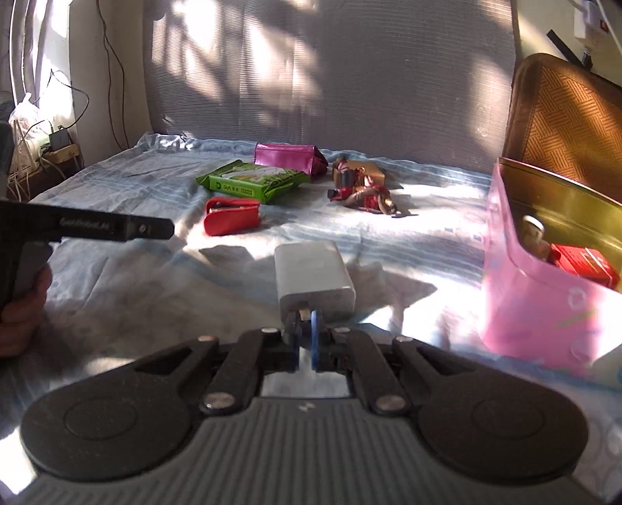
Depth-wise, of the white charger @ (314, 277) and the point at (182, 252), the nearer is the white charger @ (314, 277).
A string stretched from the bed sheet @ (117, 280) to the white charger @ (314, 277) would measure 0.17 meters.
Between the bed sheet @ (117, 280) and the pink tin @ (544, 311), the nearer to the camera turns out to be the pink tin.
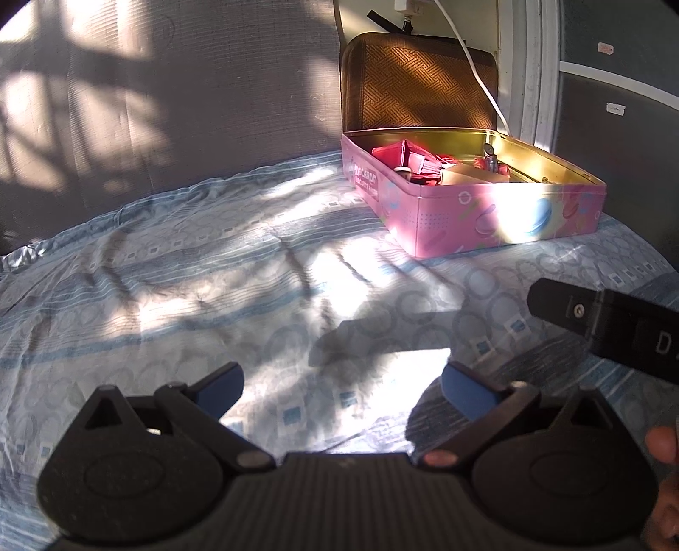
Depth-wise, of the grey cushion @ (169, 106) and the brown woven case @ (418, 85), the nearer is the grey cushion.
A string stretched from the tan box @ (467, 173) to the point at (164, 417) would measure 0.36 meters.
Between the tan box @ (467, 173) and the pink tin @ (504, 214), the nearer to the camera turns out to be the pink tin.
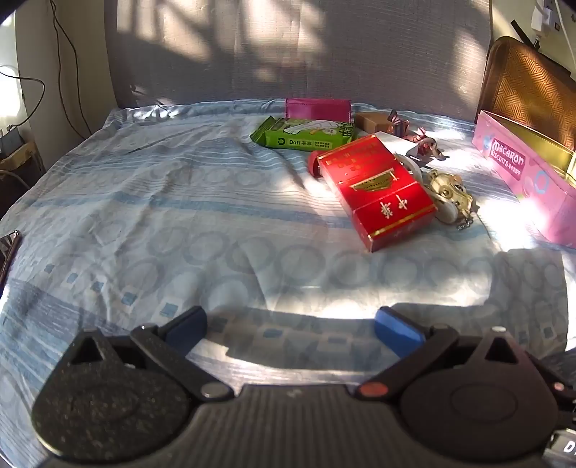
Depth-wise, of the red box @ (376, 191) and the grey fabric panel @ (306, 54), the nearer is the red box.
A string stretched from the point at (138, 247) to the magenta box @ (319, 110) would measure 0.31 meters.
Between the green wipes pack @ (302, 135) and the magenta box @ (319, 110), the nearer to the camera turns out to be the green wipes pack.
